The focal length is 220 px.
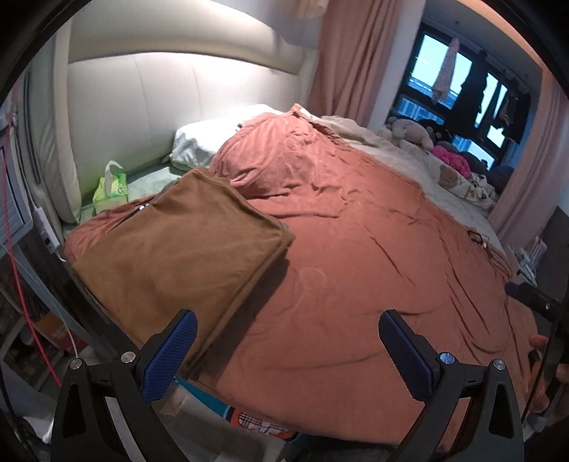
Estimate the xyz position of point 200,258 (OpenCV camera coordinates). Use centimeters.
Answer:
(-12.1, 1.5, 28.1)

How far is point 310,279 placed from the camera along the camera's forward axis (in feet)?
1.376

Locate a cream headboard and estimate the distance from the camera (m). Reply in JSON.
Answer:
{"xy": [170, 107], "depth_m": 0.485}

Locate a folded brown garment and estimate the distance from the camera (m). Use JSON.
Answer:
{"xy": [181, 252], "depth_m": 0.282}

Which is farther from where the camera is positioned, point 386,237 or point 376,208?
point 376,208

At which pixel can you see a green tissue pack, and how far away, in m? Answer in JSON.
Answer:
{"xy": [110, 188], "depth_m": 0.356}

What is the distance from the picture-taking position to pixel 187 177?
39.0 centimetres

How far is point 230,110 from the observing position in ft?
2.400

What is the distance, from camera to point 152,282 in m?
0.228

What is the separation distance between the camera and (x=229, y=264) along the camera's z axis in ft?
0.927

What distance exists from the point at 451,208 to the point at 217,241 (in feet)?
4.400

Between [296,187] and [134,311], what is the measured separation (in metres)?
0.559

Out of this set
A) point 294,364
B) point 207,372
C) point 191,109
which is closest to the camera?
point 207,372

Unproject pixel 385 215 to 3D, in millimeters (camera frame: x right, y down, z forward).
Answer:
(324, -106, 679)

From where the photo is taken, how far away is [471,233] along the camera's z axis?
84.2 centimetres

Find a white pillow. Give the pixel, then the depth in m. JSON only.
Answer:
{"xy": [209, 140], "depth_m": 0.552}

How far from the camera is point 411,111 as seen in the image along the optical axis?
174.5cm

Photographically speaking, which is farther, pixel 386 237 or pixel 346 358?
pixel 386 237

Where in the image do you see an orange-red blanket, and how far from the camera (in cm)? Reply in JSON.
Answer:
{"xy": [373, 256], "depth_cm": 52.6}

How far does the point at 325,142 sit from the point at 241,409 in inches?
38.13

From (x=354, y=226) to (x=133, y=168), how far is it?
67.9cm

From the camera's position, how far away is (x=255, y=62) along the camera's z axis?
0.762m
